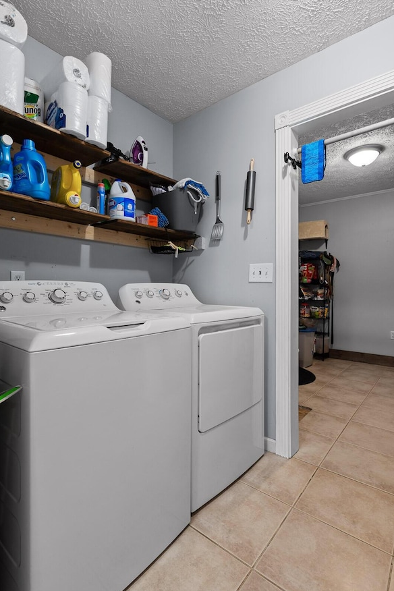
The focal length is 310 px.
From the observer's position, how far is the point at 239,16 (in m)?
1.59

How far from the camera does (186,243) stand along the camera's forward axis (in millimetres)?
2439

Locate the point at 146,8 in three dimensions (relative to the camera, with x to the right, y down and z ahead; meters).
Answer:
(-0.25, -1.40, 1.54)

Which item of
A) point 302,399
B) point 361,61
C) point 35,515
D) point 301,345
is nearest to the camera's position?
point 35,515

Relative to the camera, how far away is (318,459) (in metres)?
1.93

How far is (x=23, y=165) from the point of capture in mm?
1414

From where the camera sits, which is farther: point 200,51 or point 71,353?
point 200,51

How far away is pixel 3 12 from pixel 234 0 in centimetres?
103

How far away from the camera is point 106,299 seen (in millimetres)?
1691

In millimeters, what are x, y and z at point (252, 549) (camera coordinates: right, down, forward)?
(225, 1030, 1259)

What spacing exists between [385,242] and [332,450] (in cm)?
339

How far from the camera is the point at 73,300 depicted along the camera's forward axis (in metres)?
1.54

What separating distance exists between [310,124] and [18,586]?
7.97ft

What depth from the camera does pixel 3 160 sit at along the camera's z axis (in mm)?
1356

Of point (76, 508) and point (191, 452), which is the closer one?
point (76, 508)

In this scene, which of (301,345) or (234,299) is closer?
(234,299)

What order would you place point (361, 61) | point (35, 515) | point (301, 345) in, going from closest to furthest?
point (35, 515) → point (361, 61) → point (301, 345)

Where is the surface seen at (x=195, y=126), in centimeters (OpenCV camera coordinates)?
(-1, -131, 243)

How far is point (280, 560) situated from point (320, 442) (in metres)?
1.07

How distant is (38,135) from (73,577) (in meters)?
1.77

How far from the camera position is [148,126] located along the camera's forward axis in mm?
2367

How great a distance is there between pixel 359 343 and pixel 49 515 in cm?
467

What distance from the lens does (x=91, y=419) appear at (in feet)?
3.12
